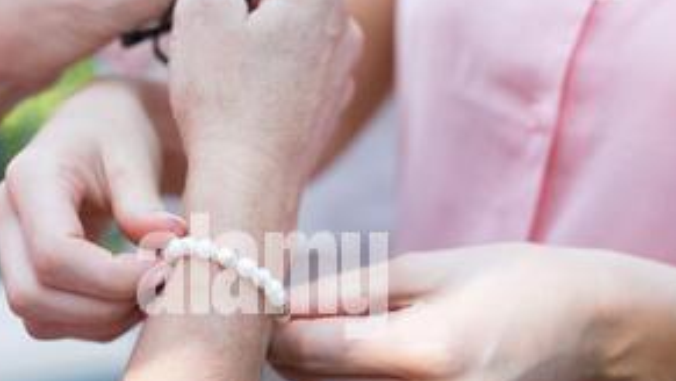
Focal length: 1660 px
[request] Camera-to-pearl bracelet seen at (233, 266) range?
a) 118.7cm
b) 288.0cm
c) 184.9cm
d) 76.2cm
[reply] d
